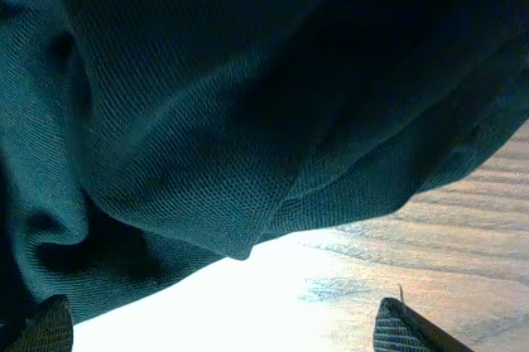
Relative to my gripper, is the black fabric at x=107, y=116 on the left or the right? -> left
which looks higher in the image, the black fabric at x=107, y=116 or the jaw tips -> the black fabric at x=107, y=116
